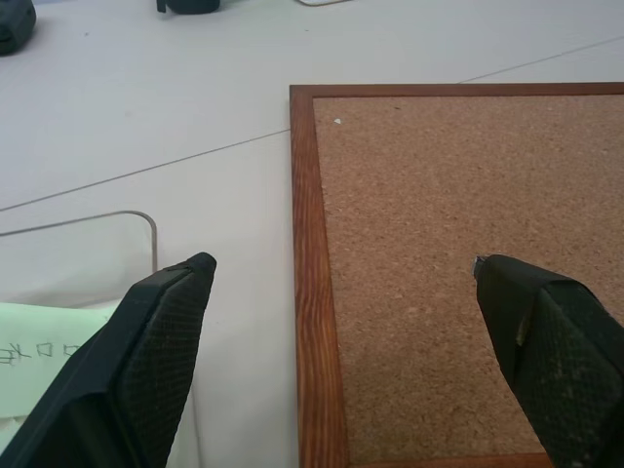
Depth to pixel (274, 267), please.
Answer: approx. 20.7 centimetres
Depth to pixel (554, 201), please.
Answer: approx. 22.8 centimetres
Depth to pixel (321, 342), please.
Answer: approx. 16.8 centimetres
Depth to pixel (554, 329), please.
Answer: approx. 6.7 centimetres
